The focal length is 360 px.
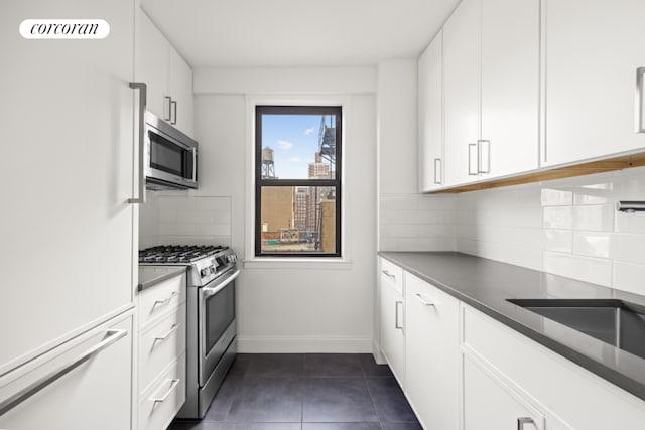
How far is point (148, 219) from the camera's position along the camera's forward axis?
2.82m

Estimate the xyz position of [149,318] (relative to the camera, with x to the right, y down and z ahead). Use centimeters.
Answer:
(-80, 48, 165)

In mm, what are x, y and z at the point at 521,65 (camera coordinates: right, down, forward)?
(801, -601, 1436)

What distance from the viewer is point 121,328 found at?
4.48ft

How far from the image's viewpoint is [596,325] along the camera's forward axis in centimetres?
120

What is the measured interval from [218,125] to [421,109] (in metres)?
1.70

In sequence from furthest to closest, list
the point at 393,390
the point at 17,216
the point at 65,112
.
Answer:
the point at 393,390 > the point at 65,112 > the point at 17,216

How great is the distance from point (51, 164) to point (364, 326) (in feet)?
8.59

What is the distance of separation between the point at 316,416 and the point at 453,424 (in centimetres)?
97

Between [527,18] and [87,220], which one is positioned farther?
[527,18]

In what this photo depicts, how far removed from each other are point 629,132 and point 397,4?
157 cm

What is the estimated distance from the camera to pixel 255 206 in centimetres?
320

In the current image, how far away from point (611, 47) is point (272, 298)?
2701mm

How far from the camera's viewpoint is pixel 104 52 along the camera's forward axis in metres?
1.23

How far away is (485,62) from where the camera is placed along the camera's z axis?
1752mm

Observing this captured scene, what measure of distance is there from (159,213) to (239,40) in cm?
154

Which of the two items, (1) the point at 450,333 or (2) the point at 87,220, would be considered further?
(1) the point at 450,333

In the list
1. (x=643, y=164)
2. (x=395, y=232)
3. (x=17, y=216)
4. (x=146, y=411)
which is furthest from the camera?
(x=395, y=232)

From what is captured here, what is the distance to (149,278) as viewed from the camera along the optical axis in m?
1.67

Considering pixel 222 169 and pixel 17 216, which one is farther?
pixel 222 169

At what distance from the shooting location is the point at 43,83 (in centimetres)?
94

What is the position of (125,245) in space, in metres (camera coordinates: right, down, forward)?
(-0.77, 0.12, 1.40)

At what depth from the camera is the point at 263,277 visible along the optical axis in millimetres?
3082
